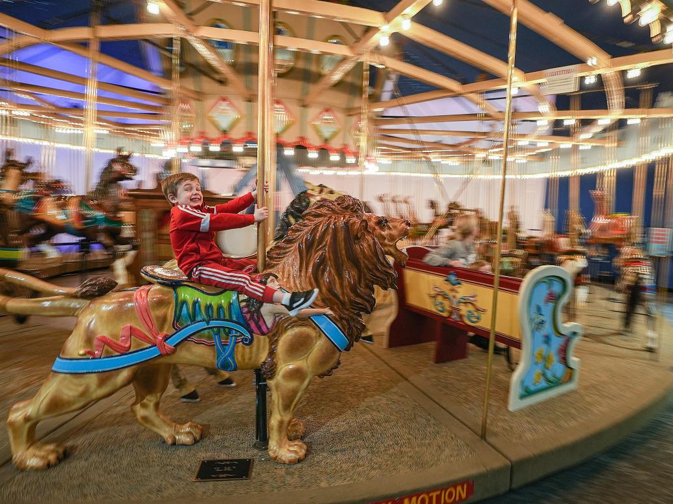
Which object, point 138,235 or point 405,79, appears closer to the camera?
point 138,235

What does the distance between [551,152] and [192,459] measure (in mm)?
10273

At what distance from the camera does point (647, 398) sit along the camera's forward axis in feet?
9.81

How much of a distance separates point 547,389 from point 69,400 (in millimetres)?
3164

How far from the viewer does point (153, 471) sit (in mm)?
1835

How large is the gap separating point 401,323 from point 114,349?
3023 mm

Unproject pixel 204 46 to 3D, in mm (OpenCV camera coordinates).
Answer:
(-2067, -3211, 5679)

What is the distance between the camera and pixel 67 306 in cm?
179

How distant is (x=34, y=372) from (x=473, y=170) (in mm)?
7962

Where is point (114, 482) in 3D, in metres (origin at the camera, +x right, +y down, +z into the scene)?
(-1.07, 1.11, 1.73)

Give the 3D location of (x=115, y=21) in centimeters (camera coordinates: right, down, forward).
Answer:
(-348, -363, 566)

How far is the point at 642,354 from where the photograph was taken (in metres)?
4.18

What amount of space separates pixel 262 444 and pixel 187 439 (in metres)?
0.43

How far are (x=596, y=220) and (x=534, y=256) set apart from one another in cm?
91

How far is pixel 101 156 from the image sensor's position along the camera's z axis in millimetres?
10106

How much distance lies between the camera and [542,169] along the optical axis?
933 cm

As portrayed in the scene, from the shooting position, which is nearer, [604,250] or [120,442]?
[120,442]

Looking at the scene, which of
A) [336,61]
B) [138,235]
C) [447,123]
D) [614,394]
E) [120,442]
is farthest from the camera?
[447,123]

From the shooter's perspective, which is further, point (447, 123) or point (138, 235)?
point (447, 123)

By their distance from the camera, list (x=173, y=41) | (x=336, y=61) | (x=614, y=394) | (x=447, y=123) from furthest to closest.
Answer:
(x=447, y=123), (x=336, y=61), (x=173, y=41), (x=614, y=394)

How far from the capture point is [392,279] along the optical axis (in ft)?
6.66

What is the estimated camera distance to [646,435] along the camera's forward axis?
9.14 feet

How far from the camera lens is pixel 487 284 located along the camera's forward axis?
3.17 m
